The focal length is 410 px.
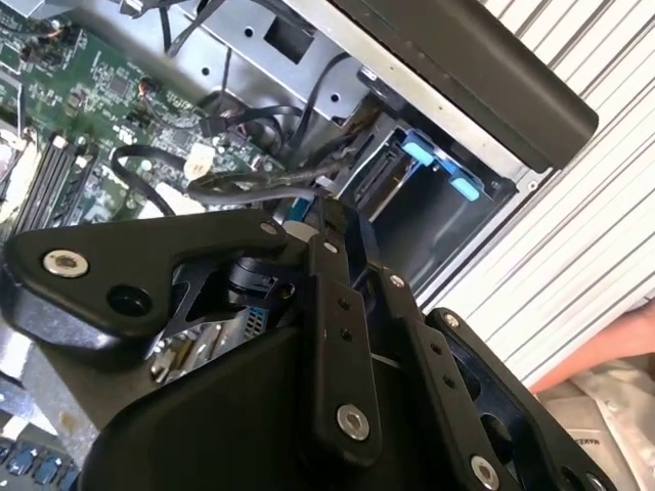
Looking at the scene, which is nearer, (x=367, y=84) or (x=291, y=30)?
(x=367, y=84)

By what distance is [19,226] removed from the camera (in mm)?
357

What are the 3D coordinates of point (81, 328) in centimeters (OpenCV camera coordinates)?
(-3.8, 1.3, 6.2)

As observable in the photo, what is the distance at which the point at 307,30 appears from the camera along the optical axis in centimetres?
22.7

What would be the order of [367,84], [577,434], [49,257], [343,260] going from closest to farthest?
[49,257] < [343,260] < [367,84] < [577,434]

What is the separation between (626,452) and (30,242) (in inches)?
27.52

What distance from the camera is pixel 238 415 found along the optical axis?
0.06 metres

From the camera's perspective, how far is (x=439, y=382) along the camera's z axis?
8.2 cm

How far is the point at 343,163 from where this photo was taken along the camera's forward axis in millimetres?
242

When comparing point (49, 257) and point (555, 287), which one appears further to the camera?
point (555, 287)

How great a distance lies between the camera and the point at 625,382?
63.3cm

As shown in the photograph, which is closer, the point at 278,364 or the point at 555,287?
the point at 278,364

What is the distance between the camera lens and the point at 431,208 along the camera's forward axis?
279 mm

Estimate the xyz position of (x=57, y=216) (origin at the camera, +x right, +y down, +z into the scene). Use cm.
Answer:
(-23.0, -2.4, 34.3)

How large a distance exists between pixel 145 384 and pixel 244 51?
21.5 centimetres

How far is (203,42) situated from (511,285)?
365 mm

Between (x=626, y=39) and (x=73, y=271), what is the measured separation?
1.362 ft

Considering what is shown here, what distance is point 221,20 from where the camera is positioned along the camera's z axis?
0.741ft

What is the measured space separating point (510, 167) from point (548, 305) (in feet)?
0.97

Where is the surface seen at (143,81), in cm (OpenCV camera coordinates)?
(-13.9, -12.4, 30.5)

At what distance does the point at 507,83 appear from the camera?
17.5 cm

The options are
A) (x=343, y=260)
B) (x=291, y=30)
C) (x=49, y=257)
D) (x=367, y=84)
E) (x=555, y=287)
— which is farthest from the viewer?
(x=555, y=287)

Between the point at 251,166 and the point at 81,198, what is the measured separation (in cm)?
15.4
